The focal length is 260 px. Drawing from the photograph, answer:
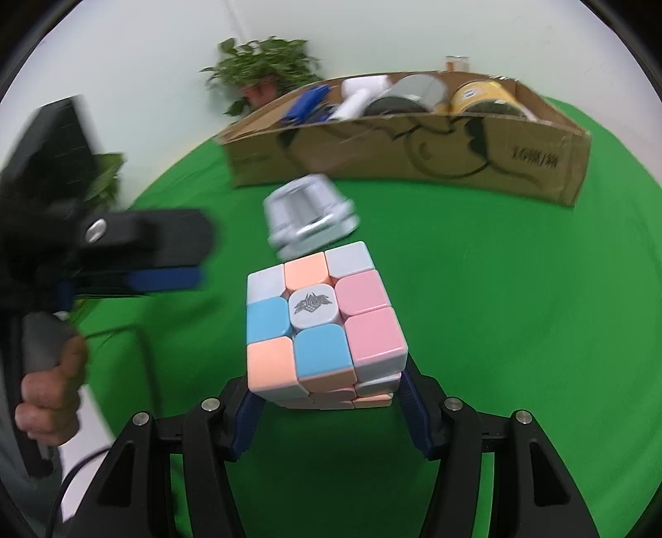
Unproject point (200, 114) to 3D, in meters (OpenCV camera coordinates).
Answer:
(-0.464, -0.618, 0.659)

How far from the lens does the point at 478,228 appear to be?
157 mm

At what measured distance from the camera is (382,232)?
0.177 meters

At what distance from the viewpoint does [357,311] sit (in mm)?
88

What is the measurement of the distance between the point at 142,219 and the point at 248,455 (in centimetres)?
11.9

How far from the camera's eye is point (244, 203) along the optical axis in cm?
26.7

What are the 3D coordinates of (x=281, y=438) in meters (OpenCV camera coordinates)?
(-0.025, 0.076, 0.110)

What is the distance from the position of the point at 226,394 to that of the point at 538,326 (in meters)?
0.155

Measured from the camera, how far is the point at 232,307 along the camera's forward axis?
0.172 meters

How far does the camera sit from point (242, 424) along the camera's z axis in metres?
0.072

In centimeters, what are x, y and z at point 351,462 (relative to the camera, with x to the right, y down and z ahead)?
(0.9, 7.9, 9.6)

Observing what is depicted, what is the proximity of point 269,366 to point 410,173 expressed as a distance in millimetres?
179

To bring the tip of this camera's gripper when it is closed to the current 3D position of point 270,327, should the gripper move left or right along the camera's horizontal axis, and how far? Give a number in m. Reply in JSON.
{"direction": "left", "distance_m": 0.023}

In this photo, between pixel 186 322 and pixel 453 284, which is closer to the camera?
pixel 453 284

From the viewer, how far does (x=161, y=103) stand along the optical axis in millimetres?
515

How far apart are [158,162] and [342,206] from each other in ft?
2.586

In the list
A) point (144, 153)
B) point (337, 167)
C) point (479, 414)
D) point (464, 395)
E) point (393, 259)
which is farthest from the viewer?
point (144, 153)

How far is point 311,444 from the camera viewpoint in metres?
0.106

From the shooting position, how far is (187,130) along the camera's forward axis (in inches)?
25.45

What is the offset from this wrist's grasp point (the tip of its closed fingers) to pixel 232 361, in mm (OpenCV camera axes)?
(-62, 9, 16)

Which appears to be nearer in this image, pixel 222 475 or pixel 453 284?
pixel 222 475

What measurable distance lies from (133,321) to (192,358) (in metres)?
0.114

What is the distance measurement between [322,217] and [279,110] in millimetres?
283

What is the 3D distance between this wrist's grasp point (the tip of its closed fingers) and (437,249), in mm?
96

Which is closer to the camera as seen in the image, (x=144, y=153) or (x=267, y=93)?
(x=144, y=153)

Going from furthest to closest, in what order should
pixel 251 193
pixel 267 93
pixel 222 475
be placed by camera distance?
pixel 267 93 > pixel 251 193 > pixel 222 475

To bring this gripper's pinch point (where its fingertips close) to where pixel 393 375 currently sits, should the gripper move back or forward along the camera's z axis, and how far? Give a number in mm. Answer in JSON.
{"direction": "back", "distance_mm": 40}
